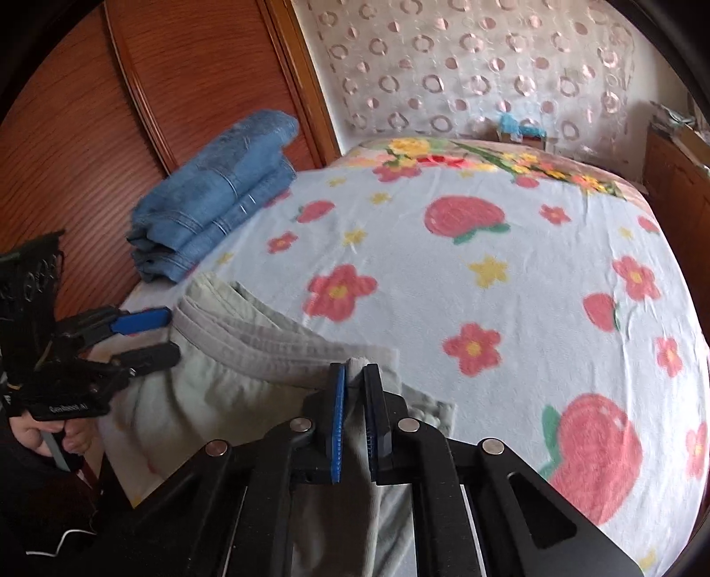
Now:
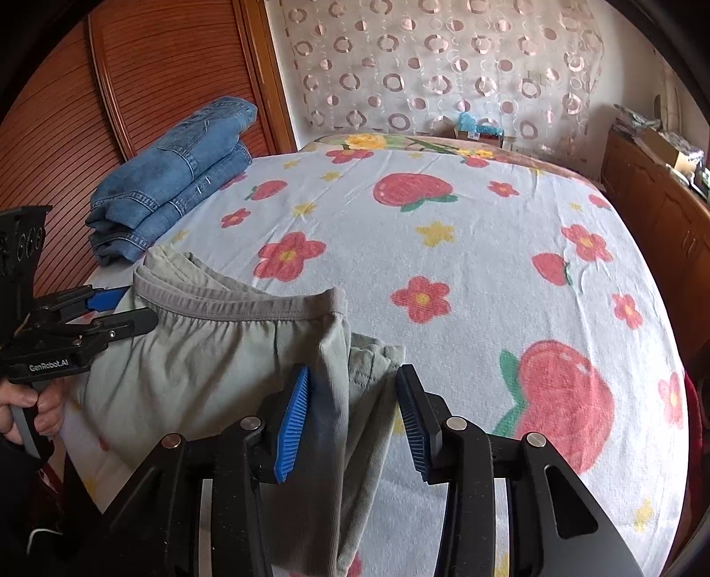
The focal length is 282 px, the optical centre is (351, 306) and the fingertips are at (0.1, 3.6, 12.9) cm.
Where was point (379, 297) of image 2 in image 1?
[430, 344]
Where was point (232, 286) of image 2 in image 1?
[282, 323]
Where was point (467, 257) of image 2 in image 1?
[519, 300]
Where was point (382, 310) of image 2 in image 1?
[433, 360]
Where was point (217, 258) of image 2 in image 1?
[264, 289]
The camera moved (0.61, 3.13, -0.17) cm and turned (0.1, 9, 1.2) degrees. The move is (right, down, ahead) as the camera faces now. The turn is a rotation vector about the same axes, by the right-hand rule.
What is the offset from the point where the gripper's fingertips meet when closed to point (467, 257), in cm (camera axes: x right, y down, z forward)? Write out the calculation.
Match in image 1: (519, 300)
Lens distortion: large, but it mostly cancels out here
With the camera's turn undone = (519, 300) rotated by (-0.1, -9, -1.2) degrees = (464, 298)
Disparity in y = 298 - 257 = 41 px
Pixels from centre = 298 - 306 = -8 px
Depth = (focal length * move down - pixels from centre * move ahead) / disparity = (282 * 3.13 - (-8) * (-0.17)) / 41 = (882.66 - 1.36) / 41 = 881.3 / 41 = 21.5 cm
Right of the camera: about 9.6 cm
Down from the camera: about -4.0 cm
Offset = (right, down, depth) - fingertips = (9.6, -4.0, 21.5) - (0.1, 3.6, 12.9) = (9.5, -7.6, 8.6) cm
Would the fingertips close on that exact spot? no
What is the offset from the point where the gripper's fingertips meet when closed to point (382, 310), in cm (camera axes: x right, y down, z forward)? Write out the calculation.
Match in image 1: (433, 360)
Lens distortion: small
With the camera's turn undone = (433, 360) rotated by (-0.1, -9, -1.2) degrees = (388, 358)
Disparity in y = 358 - 310 = 48 px
Pixels from centre = 358 - 306 = 52 px
Depth = (focal length * move down - pixels from centre * move ahead) / disparity = (282 * 3.13 - 52 * (-0.17)) / 48 = (882.66 - (-8.84)) / 48 = 891.5 / 48 = 18.6 cm
Right of the camera = (x - centre x) * depth / focal length = (382 - 351) * 18.6 / 282 = 2.0 cm
Down from the camera = (y - centre y) * depth / focal length = (310 - 306) * 18.6 / 282 = 0.3 cm
Offset = (right, down, depth) - fingertips = (2.0, 0.3, 18.6) - (0.1, 3.6, 12.9) = (1.9, -3.3, 5.7) cm
Would the fingertips close on that exact spot? no
